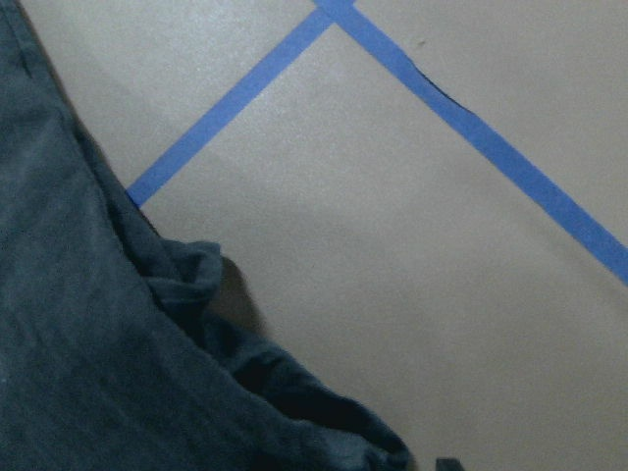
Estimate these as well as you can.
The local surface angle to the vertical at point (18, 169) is 71°.
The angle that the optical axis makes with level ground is 78°.
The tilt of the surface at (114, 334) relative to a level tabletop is 8°.
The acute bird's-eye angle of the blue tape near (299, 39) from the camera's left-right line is 44°.
